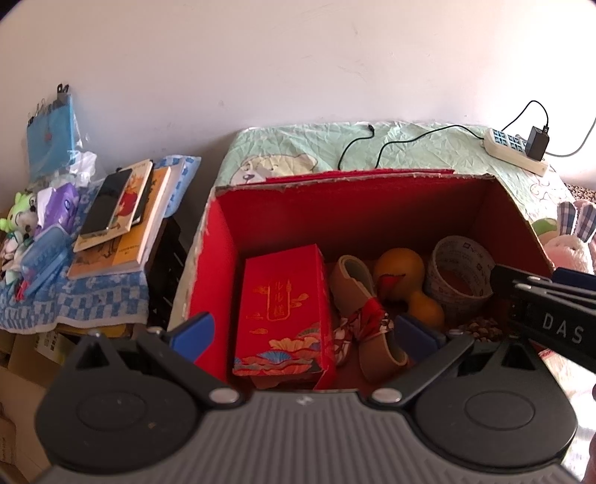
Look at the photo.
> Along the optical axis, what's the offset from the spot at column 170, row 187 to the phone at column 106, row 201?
-2.7 inches
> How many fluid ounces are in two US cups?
Two US cups hold 16 US fluid ounces.
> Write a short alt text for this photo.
A gripper reaches toward a large red box holding a smaller red box, a gourd and other items, with cluttered tables behind it.
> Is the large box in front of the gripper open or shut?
Open at the top
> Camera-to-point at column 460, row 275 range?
11.6 inches
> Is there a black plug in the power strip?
Yes, a black plug is in the power strip on the table.
